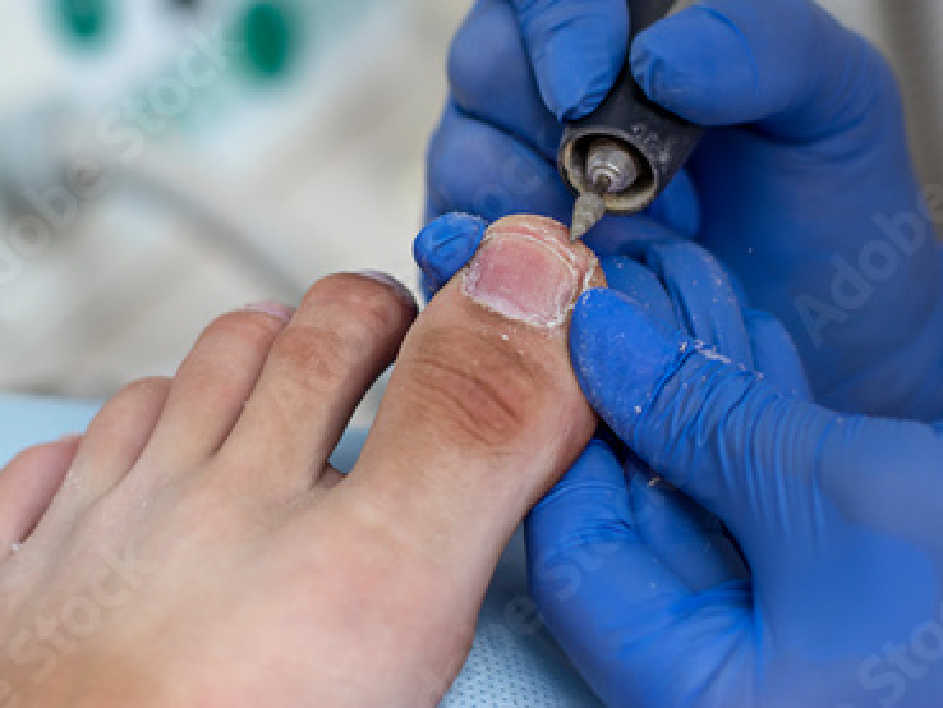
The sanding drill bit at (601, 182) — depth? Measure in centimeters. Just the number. 24.0
